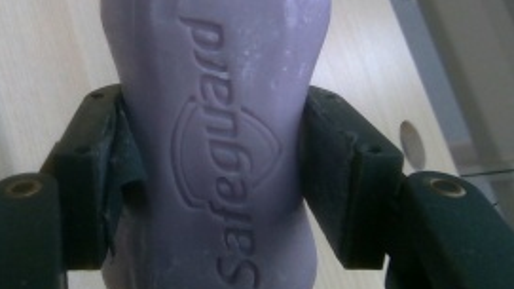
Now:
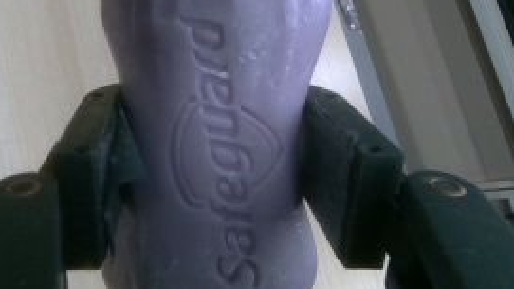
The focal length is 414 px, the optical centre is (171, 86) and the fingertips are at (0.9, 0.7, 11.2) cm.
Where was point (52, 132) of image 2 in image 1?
[47, 116]
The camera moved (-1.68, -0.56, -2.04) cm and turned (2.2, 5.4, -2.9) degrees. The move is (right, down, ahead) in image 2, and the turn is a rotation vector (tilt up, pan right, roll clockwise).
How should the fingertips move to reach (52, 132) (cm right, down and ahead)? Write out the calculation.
Same point in image 1: (47, 116)
Lens distortion: small
Without the rotation = (47, 116) rotated by (-2.2, -5.4, 2.9) degrees = (1, 126)
Parallax in x = 1 - 52 = -51 px
Pixels from centre = 1 - 171 = -170 px
Depth = (focal length * move right - pixels from centre * move ahead) / parallax = (414 * (-1.68) - (-170) * (-2.04)) / (-51) = (-695.52 - 346.8) / (-51) = -1042.32 / (-51) = 20.4 cm
Right of the camera = (x - centre x) * depth / focal length = (52 - 171) * 20.4 / 414 = -5.9 cm
Down from the camera = (y - centre y) * depth / focal length = (132 - 86) * 20.4 / 414 = 2.3 cm
From the fingertips = (right, down, depth) - fingertips = (-5.9, 2.3, 20.4) - (0.9, 0.7, 11.2) = (-6.8, 1.6, 9.2) cm
If I closed now, would that point be between the fingertips? no
